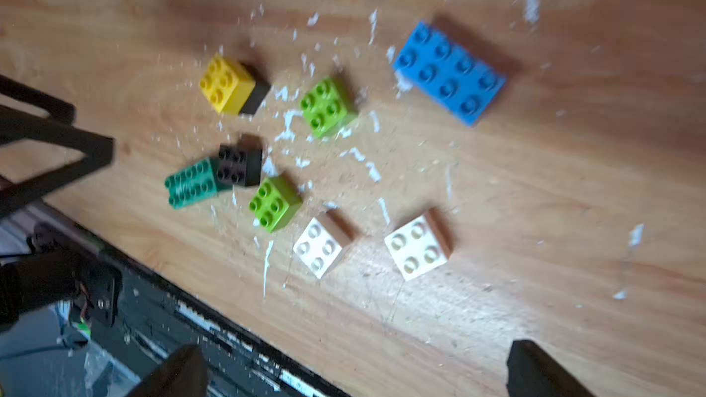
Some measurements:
After turning this image a quarter turn counterclockwise, is the white cube at (324, 240) below or above the blue brick at (456, 79)? below
If the blue brick at (456, 79) and the yellow brick at (228, 85) were packed in a box in reverse order from how the photo shows them, which side would the blue brick at (456, 79) be on, left or right? left
